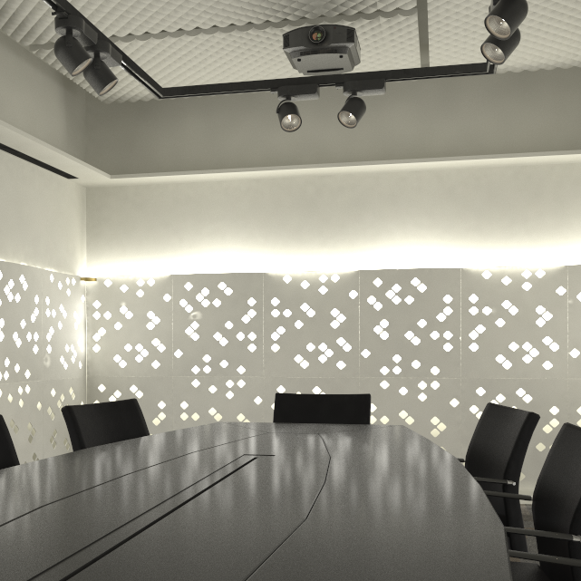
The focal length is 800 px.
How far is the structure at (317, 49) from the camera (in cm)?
372.8
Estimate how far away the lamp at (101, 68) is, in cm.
294.2
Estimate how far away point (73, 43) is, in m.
2.66
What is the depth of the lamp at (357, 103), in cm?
337.7
